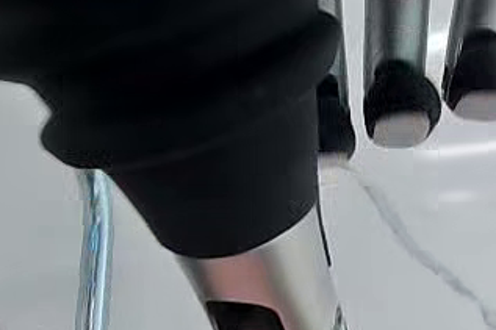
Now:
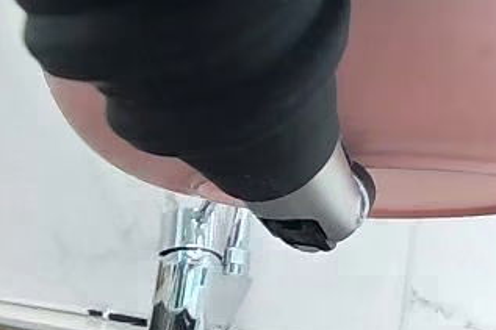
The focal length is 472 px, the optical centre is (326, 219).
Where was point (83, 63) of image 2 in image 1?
on the gripper
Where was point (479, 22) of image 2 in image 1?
moved
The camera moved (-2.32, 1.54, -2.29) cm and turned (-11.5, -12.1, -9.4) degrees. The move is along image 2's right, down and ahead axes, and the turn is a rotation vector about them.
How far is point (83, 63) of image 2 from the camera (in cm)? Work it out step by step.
In image 1: it moves with the camera, so can't triangulate
Depth by eye ≈ 4.6 cm
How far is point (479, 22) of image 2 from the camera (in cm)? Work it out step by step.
In image 1: it moved, so can't triangulate
Depth by eye ≈ 6.6 cm
